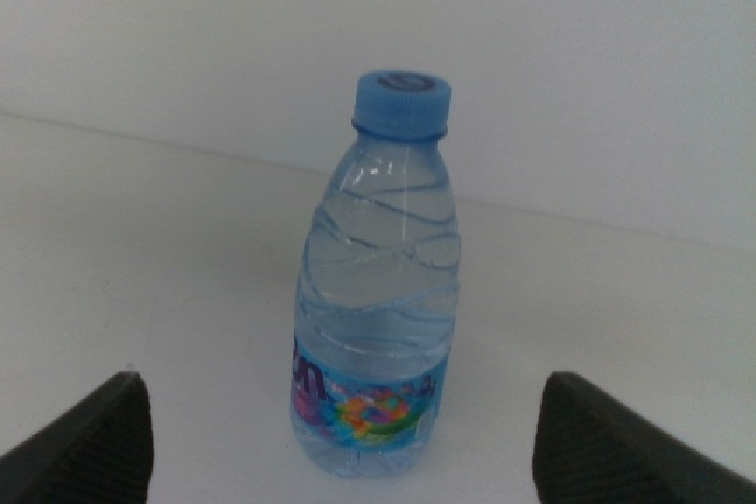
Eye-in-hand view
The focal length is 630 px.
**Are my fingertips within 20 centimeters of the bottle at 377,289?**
yes

